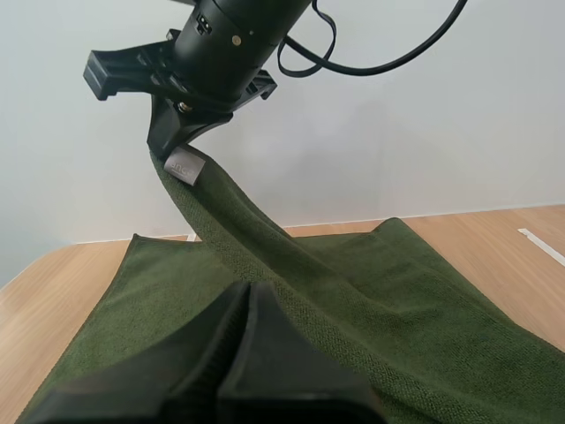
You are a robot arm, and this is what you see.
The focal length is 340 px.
Input: How far is the spot at (x=482, y=108) located from the small grey label located at (x=185, y=165) in cm? Answer in JSON.
Output: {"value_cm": 37.5}
Input: Looking at this photo, would you say the small grey label located at (x=185, y=165) is nearer to the camera than the towel located at (x=414, y=300)? Answer in JSON.
Output: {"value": true}
Input: Is the spot at (x=482, y=108) nearer the camera than the spot at (x=215, y=214), or is it the reverse? Answer in JSON.
Output: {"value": "spot at (x=215, y=214)"}
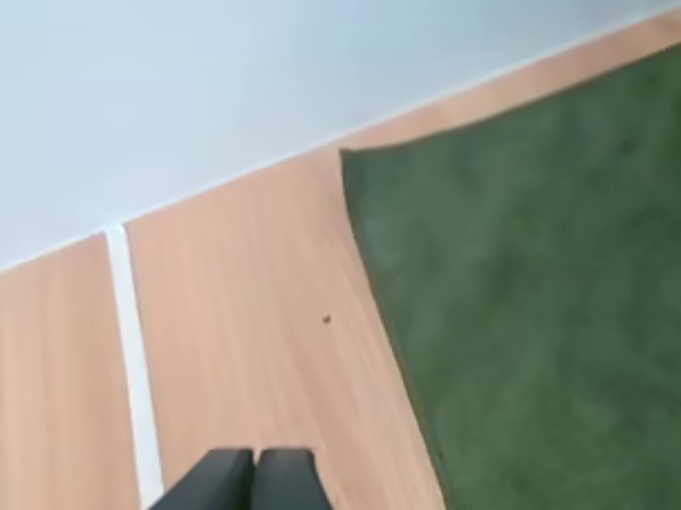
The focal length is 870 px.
Input: How far is the spot at (x=673, y=435) located from the spot at (x=157, y=92) in cm? Answer in JSON.
Output: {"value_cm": 29.0}
Input: Looking at this photo, would you say the spot at (x=673, y=435) is nearer to the camera than the spot at (x=390, y=180)? Answer in JSON.
Output: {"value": true}
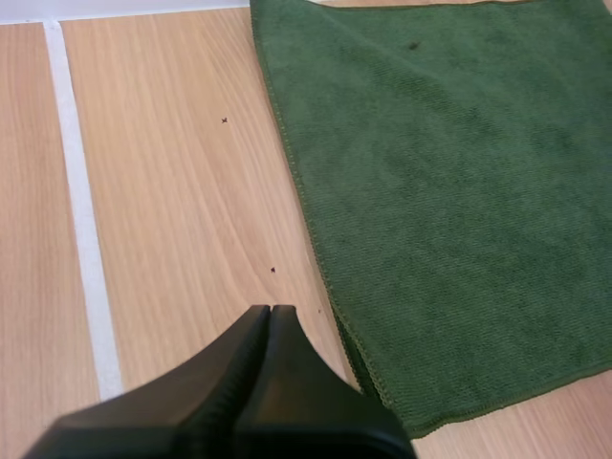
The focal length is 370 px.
Input: How far is the white tape strip located at (x=79, y=211) located from the spot at (x=516, y=291) in cm? Answer in JSON.
Output: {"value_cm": 30.2}
Input: Looking at this photo, would you say the spot at (x=60, y=371) is nearer to the camera than the white tape strip located at (x=79, y=211)? Answer in JSON.
Output: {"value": true}
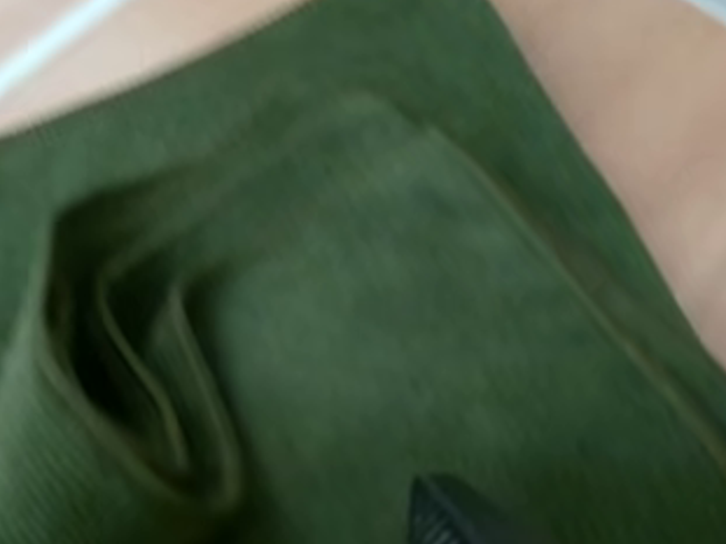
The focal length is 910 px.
Input: How far is the towel located at (x=393, y=356) located from the spot at (x=507, y=64) in cm? Answer in JSON.
Output: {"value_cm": 9.7}
Input: Looking at this photo, would you say the towel located at (x=393, y=356) is nearer to the camera than the spot at (x=456, y=3)? Answer in JSON.
Output: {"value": true}
